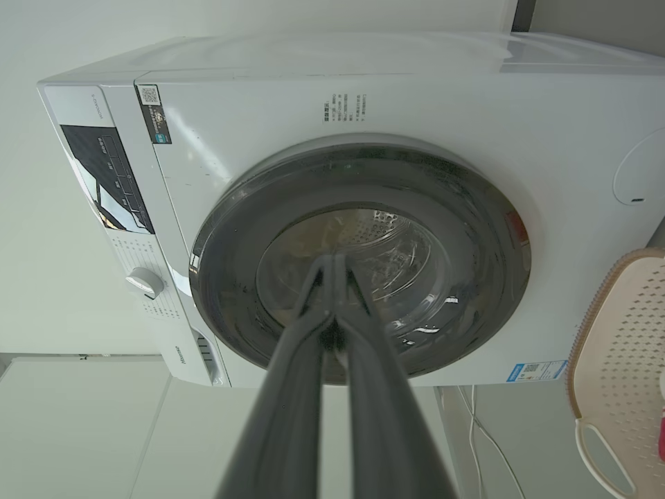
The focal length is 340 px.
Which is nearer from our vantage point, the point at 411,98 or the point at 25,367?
the point at 411,98

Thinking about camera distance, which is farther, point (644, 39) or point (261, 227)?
point (644, 39)

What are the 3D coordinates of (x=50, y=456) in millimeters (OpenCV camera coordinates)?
(-1144, 841, 1324)

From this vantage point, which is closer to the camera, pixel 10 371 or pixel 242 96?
pixel 242 96

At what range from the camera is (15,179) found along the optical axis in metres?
1.120

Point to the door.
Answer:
(360, 256)

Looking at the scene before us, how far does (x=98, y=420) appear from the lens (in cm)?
143.4

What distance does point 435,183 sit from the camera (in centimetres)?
38.8

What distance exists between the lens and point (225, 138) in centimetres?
39.5

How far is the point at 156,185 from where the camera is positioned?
1.436 ft

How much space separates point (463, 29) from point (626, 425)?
2.873 ft

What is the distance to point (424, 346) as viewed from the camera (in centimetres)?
61.1

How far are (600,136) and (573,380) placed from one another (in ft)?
1.184

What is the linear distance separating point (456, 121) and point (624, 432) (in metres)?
0.503

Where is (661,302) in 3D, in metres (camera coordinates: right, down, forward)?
(0.453, 0.073, 0.459)

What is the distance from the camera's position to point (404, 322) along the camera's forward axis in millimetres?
641

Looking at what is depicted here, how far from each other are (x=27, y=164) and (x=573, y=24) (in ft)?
5.162

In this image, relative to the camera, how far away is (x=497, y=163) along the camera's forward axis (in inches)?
16.71
